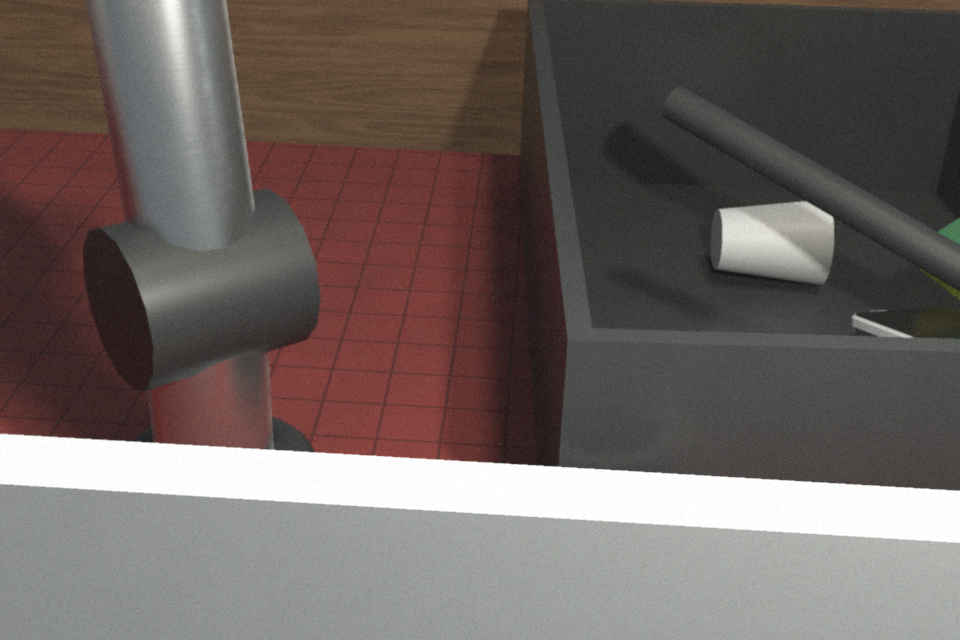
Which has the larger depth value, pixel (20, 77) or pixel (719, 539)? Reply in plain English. When pixel (20, 77) and pixel (719, 539) are compared by camera distance, the farther is pixel (20, 77).
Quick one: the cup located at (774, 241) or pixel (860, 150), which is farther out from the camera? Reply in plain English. Between pixel (860, 150) and the cup located at (774, 241), the object deeper in the scene is pixel (860, 150).
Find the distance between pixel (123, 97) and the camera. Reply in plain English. The camera is separated from pixel (123, 97) by 24.4 inches.
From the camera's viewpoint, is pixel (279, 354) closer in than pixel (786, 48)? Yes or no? yes
